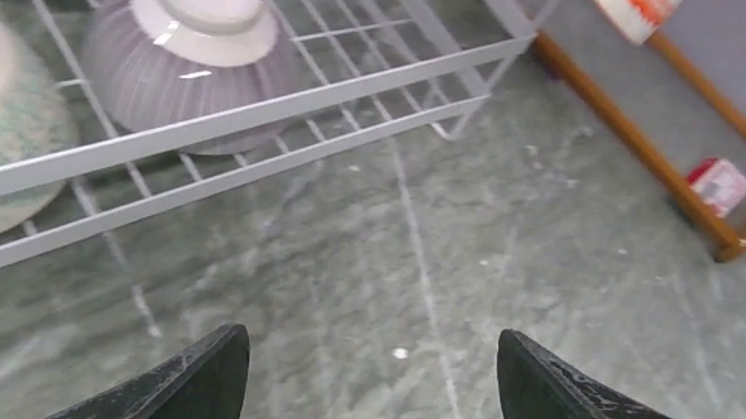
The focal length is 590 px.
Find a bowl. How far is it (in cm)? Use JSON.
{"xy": [186, 41], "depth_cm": 27.1}
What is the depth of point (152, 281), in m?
0.308
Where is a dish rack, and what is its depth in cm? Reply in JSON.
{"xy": [389, 71], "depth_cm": 29.1}
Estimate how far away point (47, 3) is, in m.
0.362
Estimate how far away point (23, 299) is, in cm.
27.9
